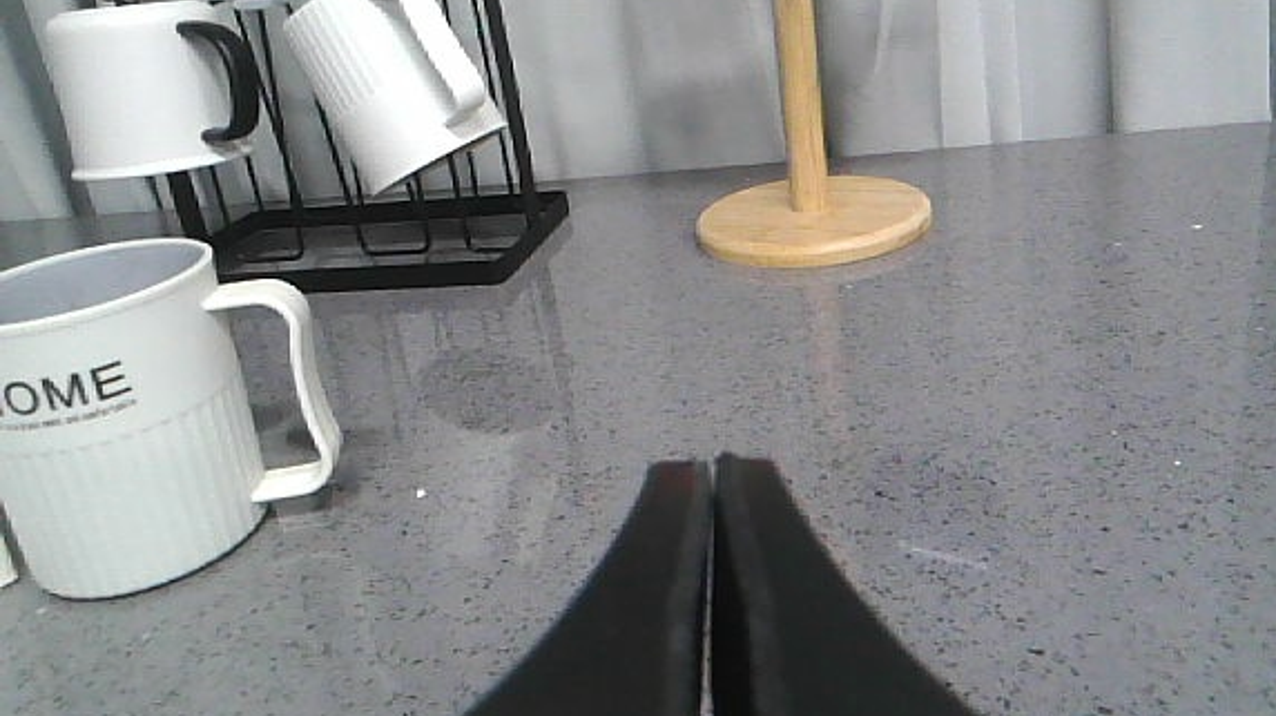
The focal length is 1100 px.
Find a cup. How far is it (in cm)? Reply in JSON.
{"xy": [137, 478], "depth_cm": 33.9}
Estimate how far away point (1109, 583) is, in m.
0.304
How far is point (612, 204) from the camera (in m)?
0.722
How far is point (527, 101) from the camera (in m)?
0.799
